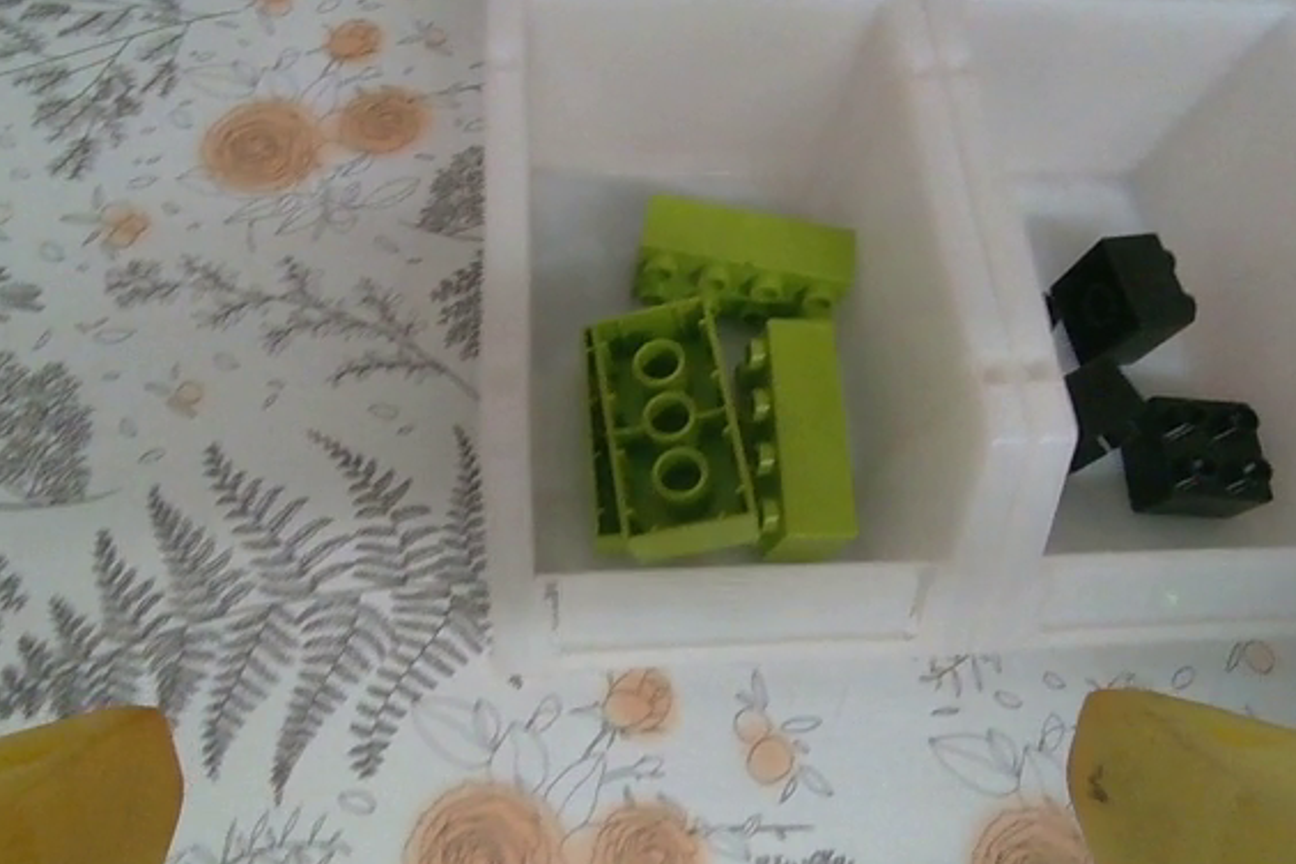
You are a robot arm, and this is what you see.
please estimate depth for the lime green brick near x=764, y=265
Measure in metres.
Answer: I'd say 0.26 m.
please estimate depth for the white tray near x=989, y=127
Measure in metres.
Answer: I'd say 0.23 m.
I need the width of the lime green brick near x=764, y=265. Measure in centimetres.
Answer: It's about 3 cm across.
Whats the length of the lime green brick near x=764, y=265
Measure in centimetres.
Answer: I'd put the lime green brick near x=764, y=265 at 6 cm.
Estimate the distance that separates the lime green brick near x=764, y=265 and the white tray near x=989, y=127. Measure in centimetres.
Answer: Close to 7 cm.
